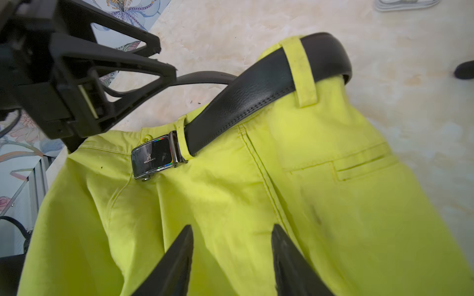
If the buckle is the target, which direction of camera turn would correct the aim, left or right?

left

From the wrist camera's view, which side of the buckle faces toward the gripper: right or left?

right

